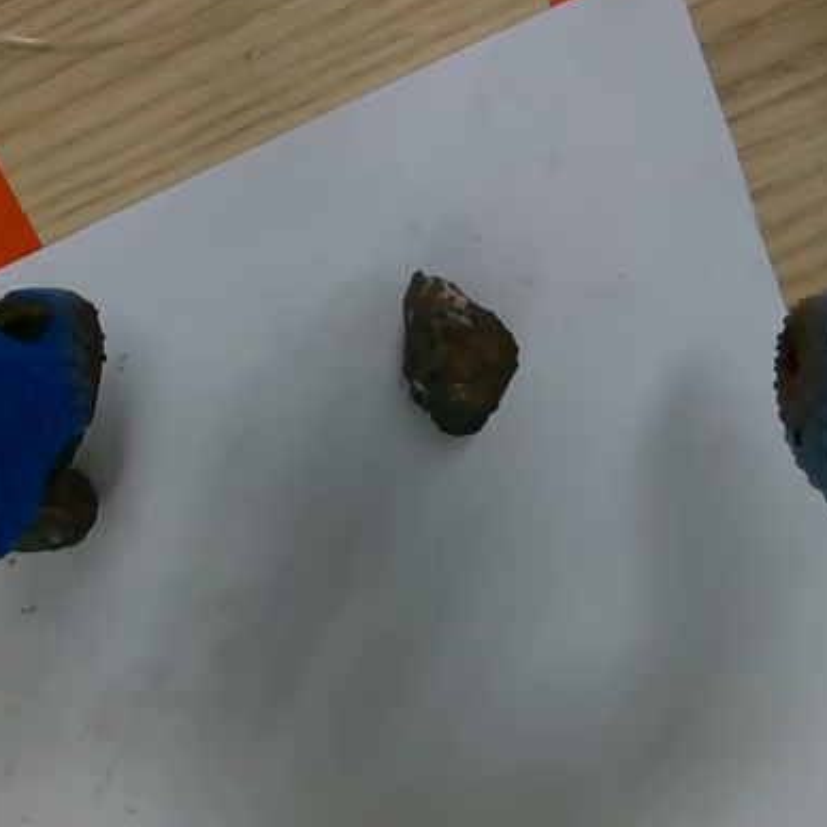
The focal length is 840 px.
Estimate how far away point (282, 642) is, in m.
0.164
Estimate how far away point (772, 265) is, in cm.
15.4
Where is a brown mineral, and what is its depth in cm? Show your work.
Position in the image: (459, 352)
Edge pixels: (461, 290), (461, 433)
Size in pixels = 433 − 290 = 143 px
Physical size ≈ 2.4 cm
Distance from the camera = focal length × physical size / size in pixels = 840 × 2.4 / 143 = 14.1 cm
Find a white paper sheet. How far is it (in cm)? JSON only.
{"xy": [322, 655], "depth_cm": 16.5}
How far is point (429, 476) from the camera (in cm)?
15.8
